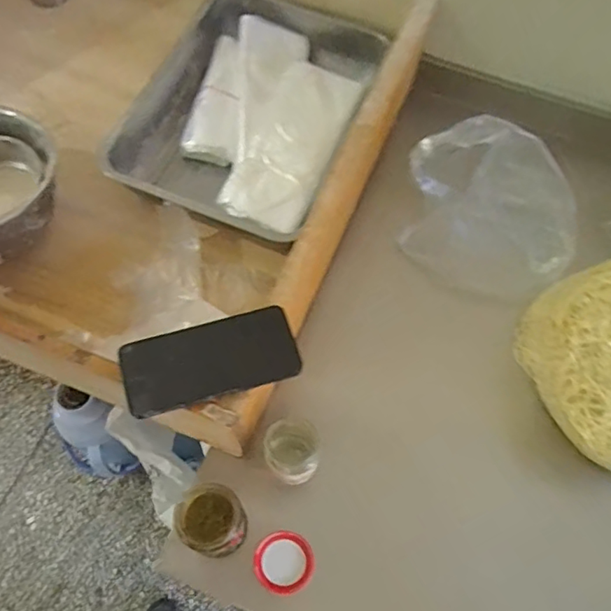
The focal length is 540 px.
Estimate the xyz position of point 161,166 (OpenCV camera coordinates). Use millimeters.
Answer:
(-195, -181, 769)

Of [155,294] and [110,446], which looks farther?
[110,446]

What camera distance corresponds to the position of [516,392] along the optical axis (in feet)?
2.41

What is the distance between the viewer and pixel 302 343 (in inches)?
31.24

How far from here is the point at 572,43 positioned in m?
0.81

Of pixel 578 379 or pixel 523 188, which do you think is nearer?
pixel 578 379

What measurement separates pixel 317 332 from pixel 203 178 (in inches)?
10.70

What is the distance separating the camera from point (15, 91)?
0.82 metres

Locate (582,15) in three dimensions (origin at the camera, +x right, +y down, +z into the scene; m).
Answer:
(0.366, -0.376, 0.782)

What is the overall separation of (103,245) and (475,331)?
1.652 feet

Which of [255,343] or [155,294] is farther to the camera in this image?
[155,294]

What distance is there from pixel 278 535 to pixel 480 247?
1.523 feet

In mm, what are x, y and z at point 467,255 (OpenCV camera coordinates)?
(222, -63, 761)

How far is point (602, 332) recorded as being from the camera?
0.59 meters

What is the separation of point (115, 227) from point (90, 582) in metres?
0.92

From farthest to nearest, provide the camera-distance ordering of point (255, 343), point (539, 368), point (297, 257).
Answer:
point (539, 368), point (297, 257), point (255, 343)

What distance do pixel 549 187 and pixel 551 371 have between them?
0.900 feet

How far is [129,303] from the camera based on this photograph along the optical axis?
0.70m

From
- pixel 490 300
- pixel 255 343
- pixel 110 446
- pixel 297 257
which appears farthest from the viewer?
pixel 110 446

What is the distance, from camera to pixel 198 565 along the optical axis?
1.883 ft

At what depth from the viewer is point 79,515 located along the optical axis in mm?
1264

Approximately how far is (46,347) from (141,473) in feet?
2.97

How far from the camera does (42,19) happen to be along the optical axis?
88.8 centimetres
